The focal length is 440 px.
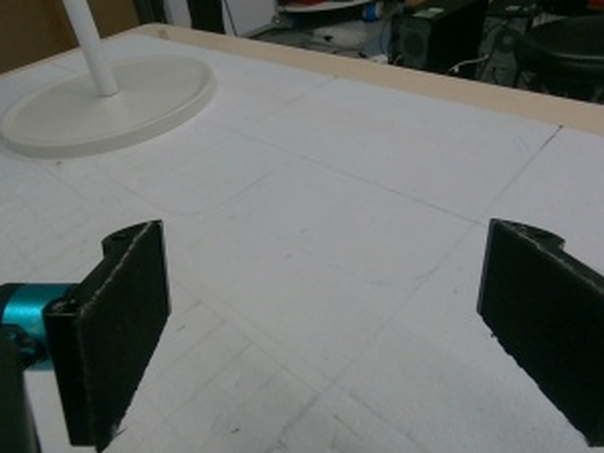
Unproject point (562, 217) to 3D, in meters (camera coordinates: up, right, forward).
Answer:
(0.005, 0.140, 0.244)

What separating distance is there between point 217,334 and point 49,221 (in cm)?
16.2

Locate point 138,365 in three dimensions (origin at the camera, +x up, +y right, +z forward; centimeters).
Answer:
(-2.7, -3.2, 8.3)

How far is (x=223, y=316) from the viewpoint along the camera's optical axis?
8.17 inches

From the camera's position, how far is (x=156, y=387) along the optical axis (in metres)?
0.180

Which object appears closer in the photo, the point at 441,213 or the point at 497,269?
the point at 497,269

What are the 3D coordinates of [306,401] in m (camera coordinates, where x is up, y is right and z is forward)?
(-0.069, 0.001, 0.171)

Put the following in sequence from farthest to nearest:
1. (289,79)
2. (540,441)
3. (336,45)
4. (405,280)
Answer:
(336,45), (289,79), (405,280), (540,441)

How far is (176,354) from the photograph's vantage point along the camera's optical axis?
192mm

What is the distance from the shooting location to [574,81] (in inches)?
36.88

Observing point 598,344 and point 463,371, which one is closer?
point 598,344

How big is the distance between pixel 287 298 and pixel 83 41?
32.7cm

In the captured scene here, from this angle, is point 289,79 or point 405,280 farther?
point 289,79

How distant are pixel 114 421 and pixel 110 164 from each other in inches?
11.76

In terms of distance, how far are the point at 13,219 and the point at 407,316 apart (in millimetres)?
265

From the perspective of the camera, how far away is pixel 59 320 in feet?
0.208

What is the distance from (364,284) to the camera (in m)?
0.217

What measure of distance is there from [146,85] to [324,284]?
0.317 meters

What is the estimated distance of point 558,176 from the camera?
0.273m

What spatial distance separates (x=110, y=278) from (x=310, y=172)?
0.761ft

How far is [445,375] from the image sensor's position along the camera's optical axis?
0.176 meters

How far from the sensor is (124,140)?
352mm

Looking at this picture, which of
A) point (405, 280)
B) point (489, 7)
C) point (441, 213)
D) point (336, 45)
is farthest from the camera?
point (336, 45)
